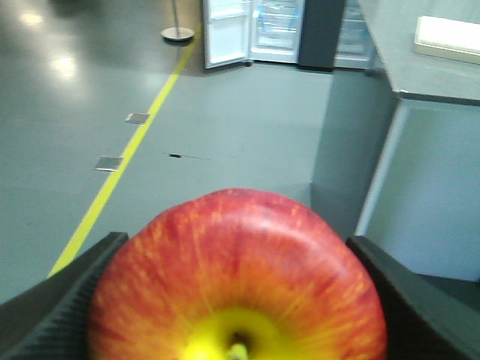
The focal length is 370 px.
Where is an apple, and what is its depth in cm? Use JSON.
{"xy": [235, 277], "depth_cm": 8.1}
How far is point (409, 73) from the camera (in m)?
0.750
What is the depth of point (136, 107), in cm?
239.3
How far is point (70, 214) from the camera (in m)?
1.676
